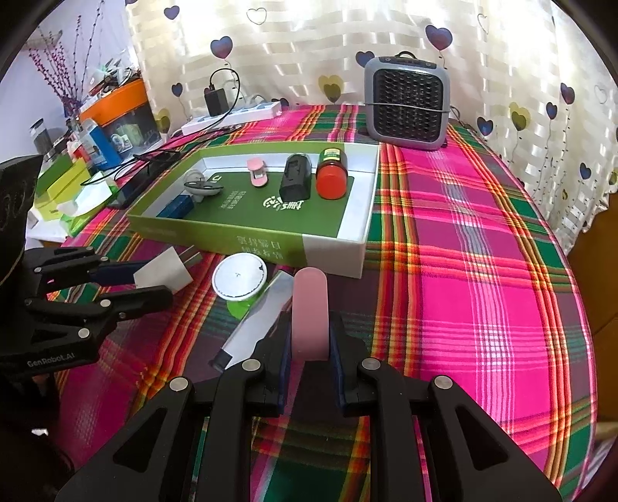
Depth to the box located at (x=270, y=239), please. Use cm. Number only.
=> 15.5
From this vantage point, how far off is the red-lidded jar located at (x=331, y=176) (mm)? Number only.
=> 197
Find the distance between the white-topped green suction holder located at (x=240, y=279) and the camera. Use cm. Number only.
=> 13.3
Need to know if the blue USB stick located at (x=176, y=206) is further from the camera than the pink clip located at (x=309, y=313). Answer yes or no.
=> yes
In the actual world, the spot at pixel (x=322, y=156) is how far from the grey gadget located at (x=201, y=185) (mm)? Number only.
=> 135
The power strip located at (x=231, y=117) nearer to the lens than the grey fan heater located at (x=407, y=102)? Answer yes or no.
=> no
